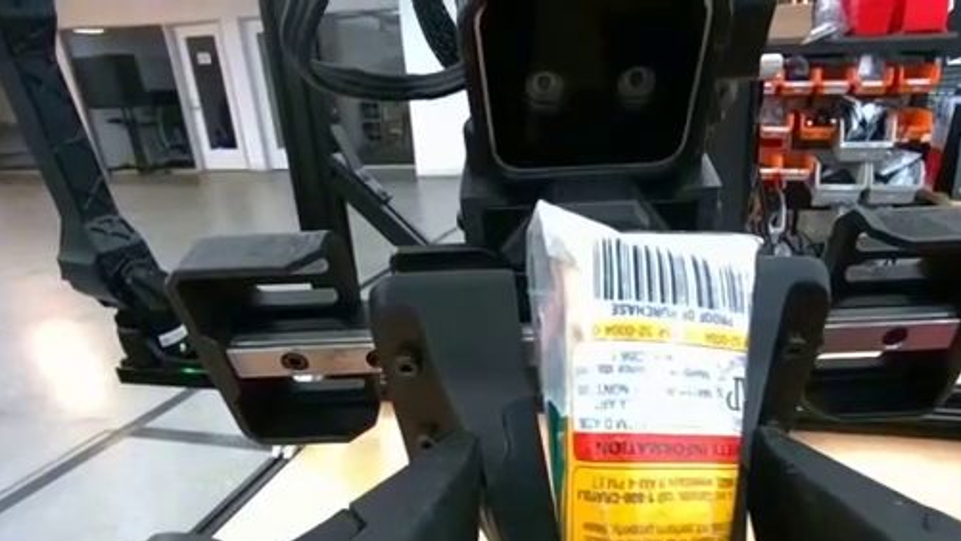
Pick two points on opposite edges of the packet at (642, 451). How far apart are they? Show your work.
Physical size ≈ 2.7 cm
Endpoints: (549, 444), (737, 460)
Size in pixels = √((737 - 549)² + (460 - 444)²) = 189 px
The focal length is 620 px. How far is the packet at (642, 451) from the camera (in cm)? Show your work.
Depth = focal length · physical size / size in pixels = 620 · 2.7 / 189 = 8.9 cm
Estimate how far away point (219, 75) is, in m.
5.065
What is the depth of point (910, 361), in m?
0.159
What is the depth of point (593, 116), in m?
0.136
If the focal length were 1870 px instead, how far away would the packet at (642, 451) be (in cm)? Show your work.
Depth = focal length · physical size / size in pixels = 1870 · 2.7 / 189 = 26.7 cm
